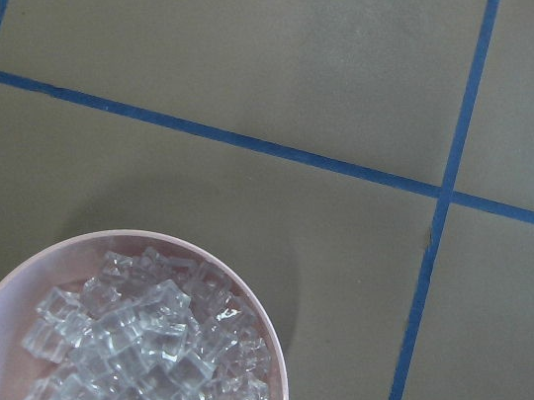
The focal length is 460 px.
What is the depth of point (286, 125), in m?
0.381
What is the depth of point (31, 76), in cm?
38.4
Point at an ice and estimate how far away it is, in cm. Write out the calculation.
Position in the image: (44, 344)
Endpoints: (28, 330), (64, 355)
Size in pixels = sqrt((64 - 28)**2 + (355 - 330)**2) = 44 px
True size ~ 3.0 cm
Distance = focal length * true size / size in pixels = 460 * 3.0 / 44 = 31.4 cm
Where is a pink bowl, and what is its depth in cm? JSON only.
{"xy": [73, 260], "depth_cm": 30.6}
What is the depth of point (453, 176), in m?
0.378
